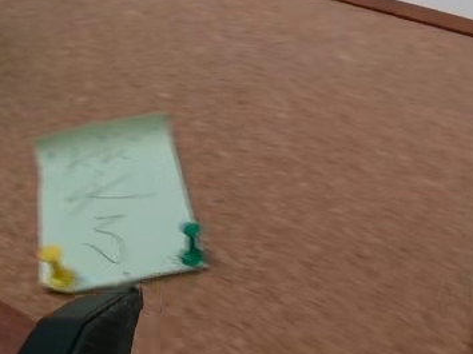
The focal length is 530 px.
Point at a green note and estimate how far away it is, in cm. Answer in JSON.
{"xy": [114, 205], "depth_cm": 18.6}
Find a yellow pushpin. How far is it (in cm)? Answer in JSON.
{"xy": [60, 278], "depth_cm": 15.9}
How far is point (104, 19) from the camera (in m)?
0.281
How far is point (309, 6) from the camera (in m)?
0.305
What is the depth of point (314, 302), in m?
0.163
